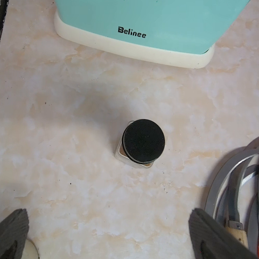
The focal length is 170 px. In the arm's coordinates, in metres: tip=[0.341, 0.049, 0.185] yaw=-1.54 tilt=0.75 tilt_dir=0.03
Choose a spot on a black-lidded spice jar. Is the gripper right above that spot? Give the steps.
Black-lidded spice jar: pixel (143, 140)
Spot straight below the gripper: (106, 191)
Error right in the image ≈ 0.038 m
Error up in the image ≈ 0.054 m
Image right, in the arm's axes = (cos(yaw), sin(yaw)) = (cos(-1.54), sin(-1.54)) = (0.031, -1.000)
Image up, in the arm's axes = (-sin(yaw), cos(yaw)) = (1.000, 0.031)
Move = error right × image right + error up × image up = 0.038 × (0.031, -1.000) + 0.054 × (1.000, 0.031) = (0.055, -0.036) m
New position = tip + move = (0.341, 0.049) + (0.055, -0.036) = (0.396, 0.013) m
Length of the move = √(0.055² + (-0.036)²) = 0.066 m
Lined up (within 0.02 m)? 0.066 ≥ 0.02, so no
